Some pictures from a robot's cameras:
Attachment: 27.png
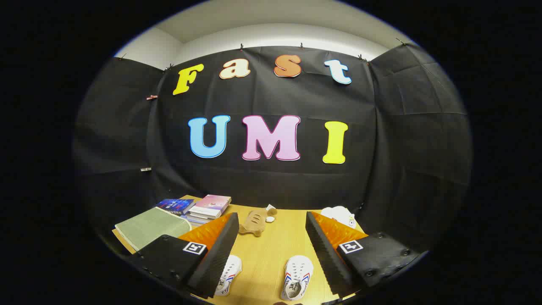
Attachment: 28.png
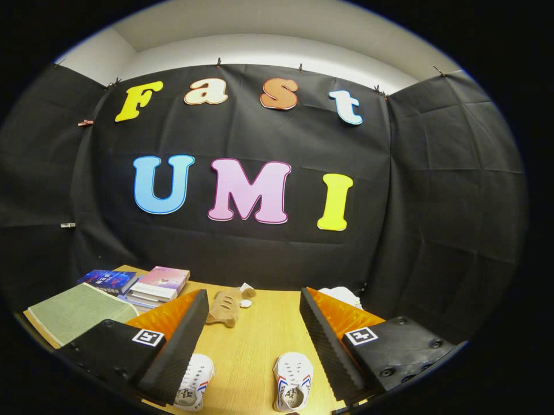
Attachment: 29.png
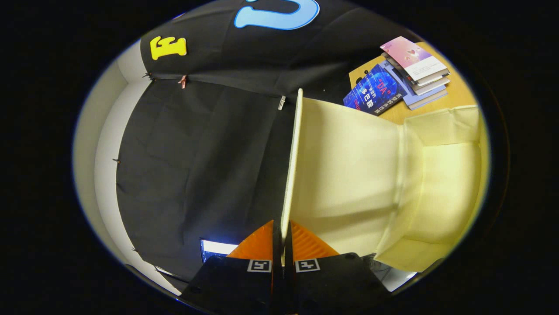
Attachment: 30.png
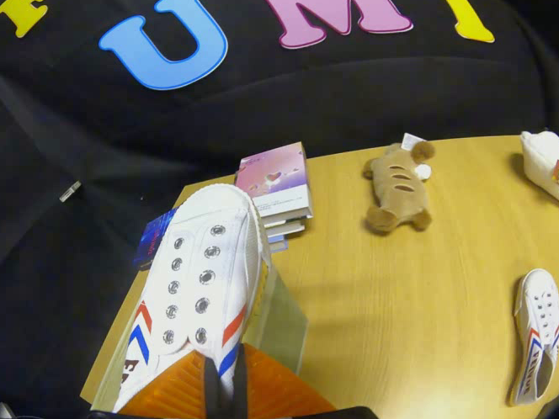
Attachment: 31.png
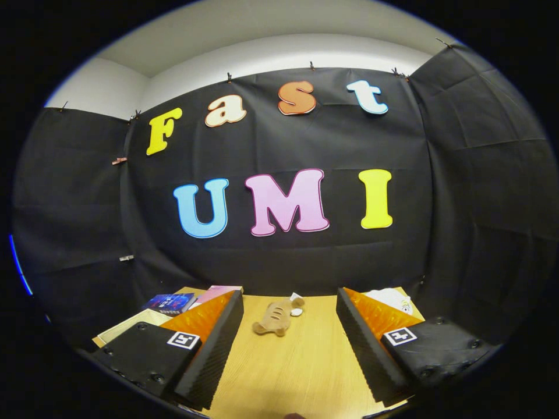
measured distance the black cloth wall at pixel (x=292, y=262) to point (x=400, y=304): 55 cm
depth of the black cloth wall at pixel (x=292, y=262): 88 cm
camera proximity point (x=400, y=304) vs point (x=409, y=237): point (x=400, y=304)
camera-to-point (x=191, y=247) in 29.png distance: 72 cm
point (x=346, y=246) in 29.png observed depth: 17 cm
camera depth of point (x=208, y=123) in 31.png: 96 cm
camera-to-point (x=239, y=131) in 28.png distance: 85 cm
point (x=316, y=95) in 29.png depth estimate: 82 cm
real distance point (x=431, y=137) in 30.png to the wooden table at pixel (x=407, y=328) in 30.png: 63 cm
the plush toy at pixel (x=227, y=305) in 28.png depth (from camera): 51 cm
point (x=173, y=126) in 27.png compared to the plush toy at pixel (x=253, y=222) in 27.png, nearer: the plush toy at pixel (x=253, y=222) in 27.png
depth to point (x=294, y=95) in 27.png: 85 cm
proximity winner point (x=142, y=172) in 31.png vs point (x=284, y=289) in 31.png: point (x=284, y=289) in 31.png
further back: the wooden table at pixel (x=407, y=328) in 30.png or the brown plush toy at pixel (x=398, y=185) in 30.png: the brown plush toy
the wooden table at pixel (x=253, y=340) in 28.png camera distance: 41 cm
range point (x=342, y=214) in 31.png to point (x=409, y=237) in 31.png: 40 cm
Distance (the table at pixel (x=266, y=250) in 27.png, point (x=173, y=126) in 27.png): 118 cm
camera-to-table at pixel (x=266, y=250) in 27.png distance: 42 cm
